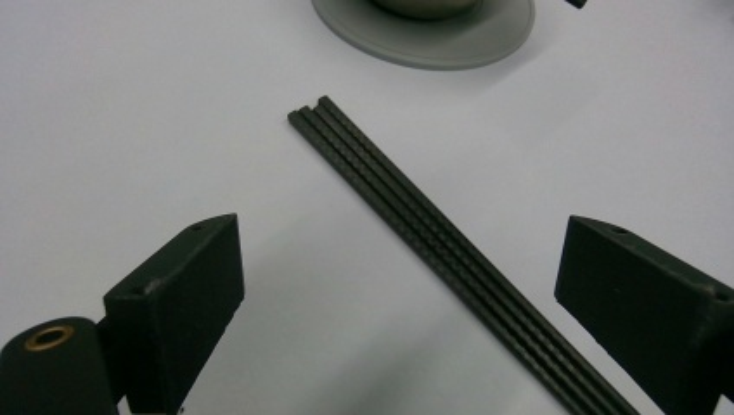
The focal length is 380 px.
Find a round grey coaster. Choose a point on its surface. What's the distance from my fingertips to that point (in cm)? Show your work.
Where the fingertips would meet: at (399, 232), depth ≈ 11.4 cm
Round grey coaster: at (464, 42), depth ≈ 23.8 cm
Ahead = object depth - fingertip depth = 23.8 - 11.4 = 12.4 cm
Right of the fingertips ≈ 5.3 cm
Down from the fingertips ≈ -11.3 cm
Straight-line distance = √(ahead² + right² + down²) = √(12.4² + 5.3² + (-11.3)²) = 17.6 cm
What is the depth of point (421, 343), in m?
0.153
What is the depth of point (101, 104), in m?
0.197
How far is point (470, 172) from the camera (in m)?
0.196
